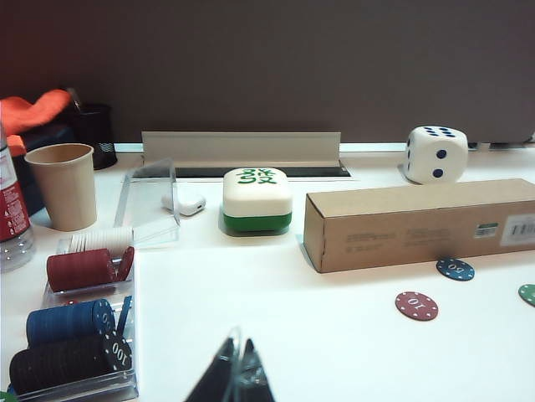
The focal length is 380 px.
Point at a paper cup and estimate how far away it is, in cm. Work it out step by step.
Position in the image: (62, 167)
Opposite edges: (58, 144), (63, 230)
Apparent span = sqrt((63 - 58)^2 + (230 - 144)^2) = 86 px
Physical span: about 10.9 cm
Distance from the camera = focal length * physical span / apparent span = 380 * 10.9 / 86 = 48.2 cm
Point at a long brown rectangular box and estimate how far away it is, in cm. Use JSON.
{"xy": [410, 224], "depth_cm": 40.3}
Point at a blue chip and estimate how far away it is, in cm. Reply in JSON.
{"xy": [454, 268], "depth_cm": 41.5}
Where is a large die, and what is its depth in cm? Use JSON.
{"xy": [437, 150], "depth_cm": 60.1}
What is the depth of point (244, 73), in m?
0.69
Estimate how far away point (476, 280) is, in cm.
40.0
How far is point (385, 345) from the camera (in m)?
0.32
